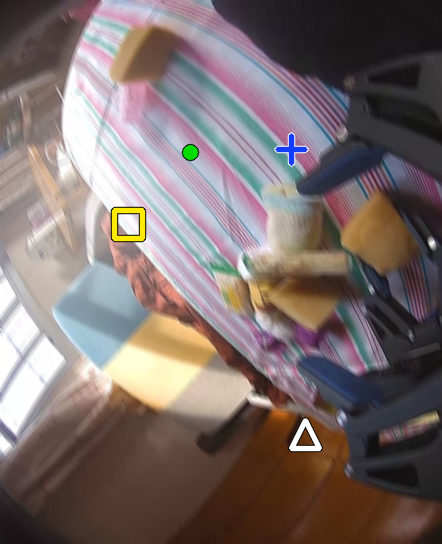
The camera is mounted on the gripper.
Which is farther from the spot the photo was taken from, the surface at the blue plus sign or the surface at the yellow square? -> The surface at the yellow square.
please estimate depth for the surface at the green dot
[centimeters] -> 22.1 centimetres.
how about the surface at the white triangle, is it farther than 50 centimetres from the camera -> Yes.
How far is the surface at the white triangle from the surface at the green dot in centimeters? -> 159.7 centimetres.
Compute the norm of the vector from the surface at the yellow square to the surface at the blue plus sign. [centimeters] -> 38.4 centimetres.
